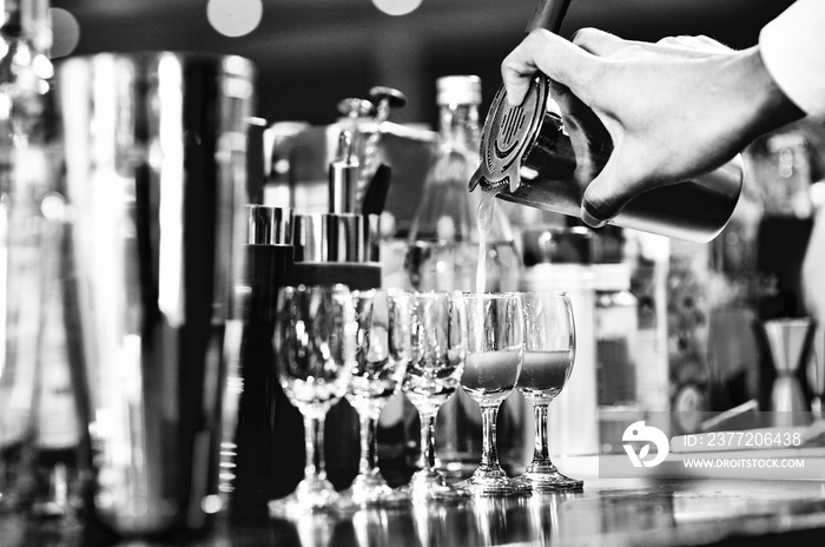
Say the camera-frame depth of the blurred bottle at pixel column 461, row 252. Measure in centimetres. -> It's roughly 108.3cm from the lens.
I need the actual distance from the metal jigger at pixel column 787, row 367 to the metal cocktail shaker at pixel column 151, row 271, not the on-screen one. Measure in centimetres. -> The distance is about 87.9cm.
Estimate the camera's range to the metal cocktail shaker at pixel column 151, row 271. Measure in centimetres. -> Close to 75.3cm.
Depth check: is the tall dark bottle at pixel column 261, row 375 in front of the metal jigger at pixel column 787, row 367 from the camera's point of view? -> Yes
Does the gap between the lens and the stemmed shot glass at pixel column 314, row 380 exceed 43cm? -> Yes
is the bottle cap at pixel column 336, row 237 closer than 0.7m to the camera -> No
